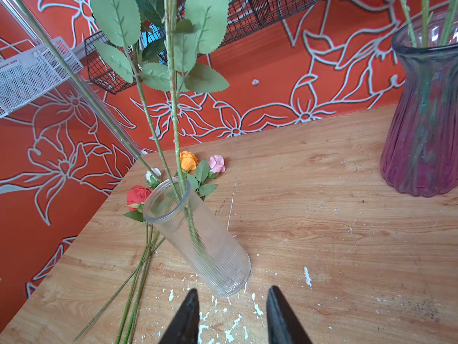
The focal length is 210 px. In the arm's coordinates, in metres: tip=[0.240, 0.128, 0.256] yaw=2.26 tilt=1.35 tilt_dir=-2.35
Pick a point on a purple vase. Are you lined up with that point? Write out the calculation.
Purple vase: at (424, 158)
Where the gripper would land if lowered straight down: below the image
Offset right in the image: about 0.220 m
Offset up in the image: about 0.197 m
Image right, in the arm's axes = (cos(yaw), sin(yaw)) = (cos(2.26), sin(2.26)) = (-0.636, 0.772)
Image up, in the arm's axes = (-sin(yaw), cos(yaw)) = (-0.772, -0.636)
Move = offset right * image right + offset up * image up = 0.220 * (-0.636, 0.772) + 0.197 * (-0.772, -0.636) = (-0.292, 0.045) m
Goal = tip + move = (0.240, 0.128) + (-0.292, 0.045) = (-0.052, 0.173) m
Length of the move = sqrt((-0.292)^2 + 0.045^2) = 0.295 m
Lined up (within 0.02 m)? 0.295 >= 0.02, so no
